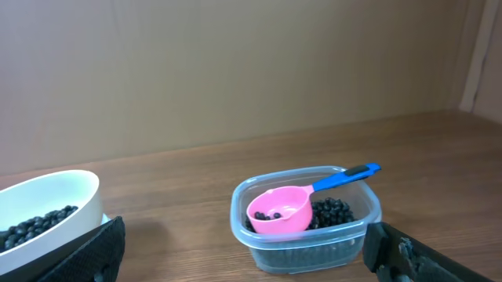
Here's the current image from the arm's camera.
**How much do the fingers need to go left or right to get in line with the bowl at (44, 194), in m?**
Left: 0.297 meters.

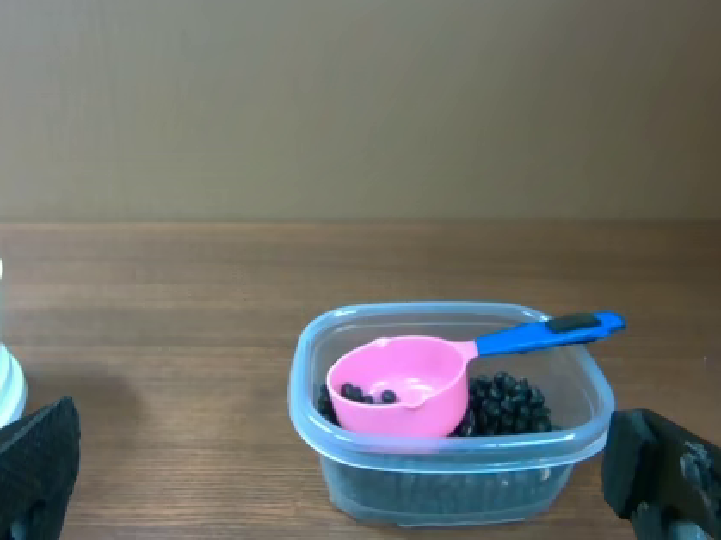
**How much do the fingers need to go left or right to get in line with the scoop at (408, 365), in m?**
Right: 0.031 meters.

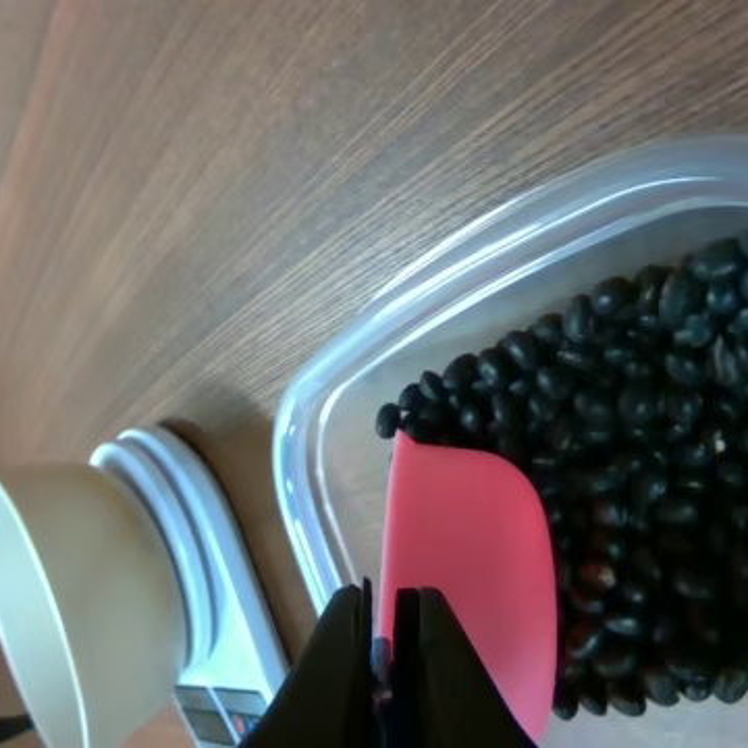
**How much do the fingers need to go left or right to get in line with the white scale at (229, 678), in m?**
Left: 0.091 meters.

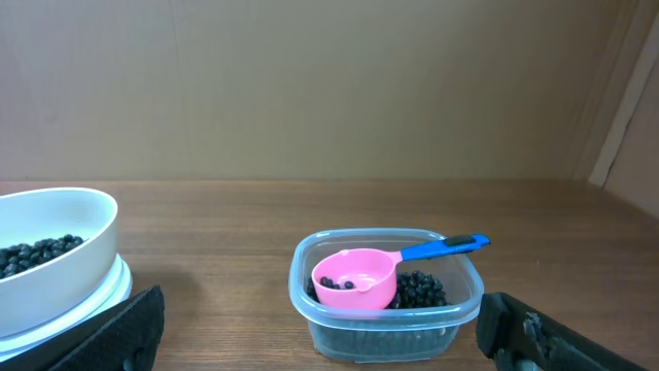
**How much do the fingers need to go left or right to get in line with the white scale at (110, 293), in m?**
Left: 0.206 meters.

